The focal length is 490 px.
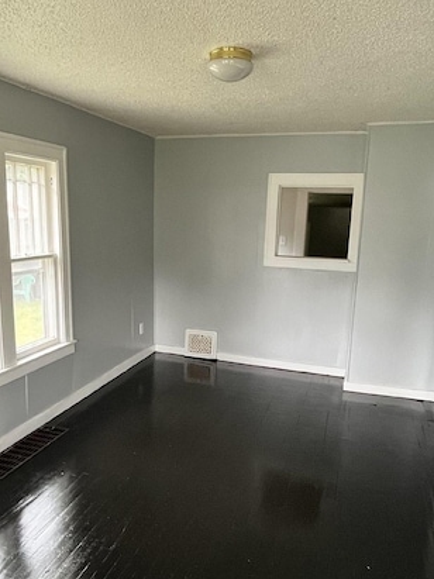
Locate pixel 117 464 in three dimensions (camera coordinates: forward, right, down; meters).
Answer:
(3.11, -0.65, 1.15)

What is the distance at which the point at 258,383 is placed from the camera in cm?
475

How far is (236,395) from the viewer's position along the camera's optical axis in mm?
4434

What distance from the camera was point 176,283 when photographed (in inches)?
216

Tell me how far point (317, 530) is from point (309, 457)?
2.70ft

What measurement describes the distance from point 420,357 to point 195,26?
11.3 feet

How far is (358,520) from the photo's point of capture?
8.66ft

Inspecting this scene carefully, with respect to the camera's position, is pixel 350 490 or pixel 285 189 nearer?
pixel 350 490

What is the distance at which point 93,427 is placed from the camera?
3.65 metres

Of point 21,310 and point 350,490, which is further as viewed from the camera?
point 21,310

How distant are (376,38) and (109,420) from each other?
3018 millimetres

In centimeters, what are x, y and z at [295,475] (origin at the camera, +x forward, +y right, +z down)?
(310, 49, 120)

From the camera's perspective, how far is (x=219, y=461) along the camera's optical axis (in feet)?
10.6

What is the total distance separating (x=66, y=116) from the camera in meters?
3.76

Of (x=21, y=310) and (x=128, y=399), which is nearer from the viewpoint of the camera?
(x=21, y=310)

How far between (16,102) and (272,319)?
3152 millimetres

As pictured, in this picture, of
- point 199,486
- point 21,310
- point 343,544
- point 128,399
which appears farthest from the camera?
point 128,399

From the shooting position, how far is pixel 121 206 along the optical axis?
4.69 metres

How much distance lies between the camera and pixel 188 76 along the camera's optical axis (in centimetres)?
299

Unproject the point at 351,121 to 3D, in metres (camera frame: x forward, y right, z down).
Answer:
(4.34, 1.12, -1.38)

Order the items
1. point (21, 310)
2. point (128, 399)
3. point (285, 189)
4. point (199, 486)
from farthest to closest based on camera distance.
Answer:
point (285, 189) > point (128, 399) > point (21, 310) > point (199, 486)

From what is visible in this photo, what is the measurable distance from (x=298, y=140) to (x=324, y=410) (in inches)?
101

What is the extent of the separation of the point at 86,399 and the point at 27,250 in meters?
1.43
